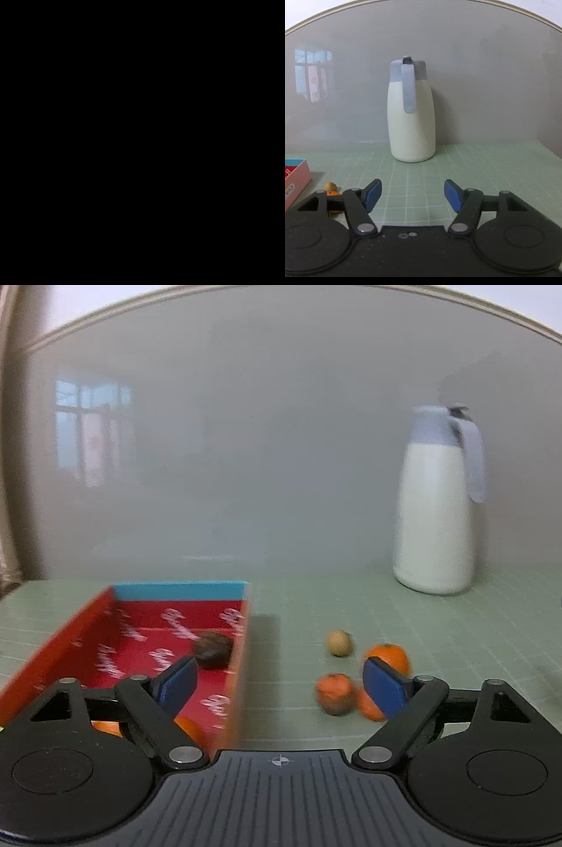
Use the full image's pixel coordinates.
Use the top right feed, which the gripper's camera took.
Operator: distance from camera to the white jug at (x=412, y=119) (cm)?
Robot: 38.6 cm
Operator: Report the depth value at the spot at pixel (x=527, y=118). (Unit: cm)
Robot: 53.4 cm
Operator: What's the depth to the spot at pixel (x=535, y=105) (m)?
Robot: 0.518 m
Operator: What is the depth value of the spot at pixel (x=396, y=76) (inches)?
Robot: 14.4 in
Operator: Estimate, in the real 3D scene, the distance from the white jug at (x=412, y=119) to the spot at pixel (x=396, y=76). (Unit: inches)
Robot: 4.5 in
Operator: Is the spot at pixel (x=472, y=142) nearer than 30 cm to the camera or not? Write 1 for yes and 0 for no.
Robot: 0
